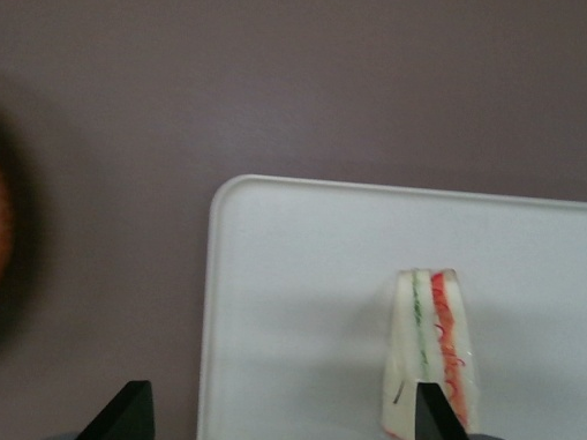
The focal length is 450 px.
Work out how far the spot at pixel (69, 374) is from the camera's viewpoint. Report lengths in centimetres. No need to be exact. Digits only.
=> 40
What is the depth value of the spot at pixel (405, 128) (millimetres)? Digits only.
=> 375
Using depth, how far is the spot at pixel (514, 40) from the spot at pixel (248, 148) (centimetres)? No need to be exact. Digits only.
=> 24
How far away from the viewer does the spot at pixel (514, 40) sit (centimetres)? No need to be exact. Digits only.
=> 37
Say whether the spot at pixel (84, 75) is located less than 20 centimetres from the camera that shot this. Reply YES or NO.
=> NO.
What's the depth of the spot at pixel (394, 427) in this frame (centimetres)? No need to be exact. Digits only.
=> 37
